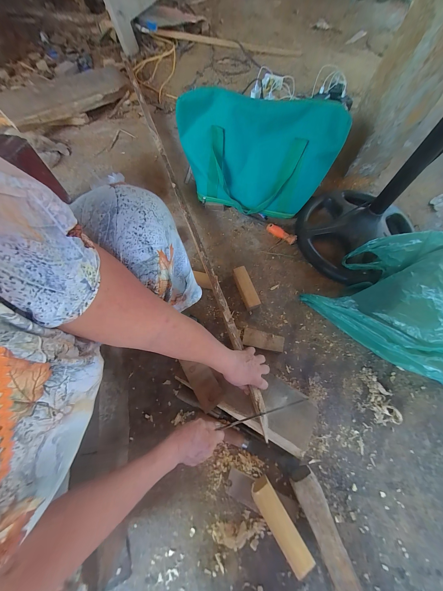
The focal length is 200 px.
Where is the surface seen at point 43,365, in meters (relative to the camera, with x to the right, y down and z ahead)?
(-0.146, 0.057, 0.166)

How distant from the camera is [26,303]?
5.20 inches

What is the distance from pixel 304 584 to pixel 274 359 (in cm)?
43.9

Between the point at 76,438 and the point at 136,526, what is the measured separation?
1.353ft

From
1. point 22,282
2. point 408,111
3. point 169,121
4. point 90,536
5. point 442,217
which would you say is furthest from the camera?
point 169,121

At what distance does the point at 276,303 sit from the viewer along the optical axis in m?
0.63

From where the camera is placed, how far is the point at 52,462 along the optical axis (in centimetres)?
20.4

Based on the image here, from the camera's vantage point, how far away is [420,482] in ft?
1.54

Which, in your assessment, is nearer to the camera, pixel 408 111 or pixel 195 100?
pixel 195 100

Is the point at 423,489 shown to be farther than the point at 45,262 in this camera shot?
Yes

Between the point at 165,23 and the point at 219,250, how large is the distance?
2.02 metres

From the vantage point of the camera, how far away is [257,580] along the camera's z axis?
416 millimetres

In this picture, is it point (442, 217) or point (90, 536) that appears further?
point (442, 217)

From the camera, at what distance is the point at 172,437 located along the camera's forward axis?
14.29 inches

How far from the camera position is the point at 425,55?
53.3 centimetres

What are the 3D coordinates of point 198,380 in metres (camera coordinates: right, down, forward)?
(-0.057, 0.205, 0.492)

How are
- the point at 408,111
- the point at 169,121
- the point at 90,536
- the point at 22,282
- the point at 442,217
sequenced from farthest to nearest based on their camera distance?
the point at 169,121 → the point at 442,217 → the point at 408,111 → the point at 90,536 → the point at 22,282

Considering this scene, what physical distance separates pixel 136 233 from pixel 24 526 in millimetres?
276

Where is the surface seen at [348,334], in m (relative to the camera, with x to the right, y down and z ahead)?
(0.361, 0.111, 0.576)

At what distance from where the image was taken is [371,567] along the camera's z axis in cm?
42.3

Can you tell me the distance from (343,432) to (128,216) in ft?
2.14

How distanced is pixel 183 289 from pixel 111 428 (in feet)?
1.14

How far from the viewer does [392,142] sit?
730 millimetres
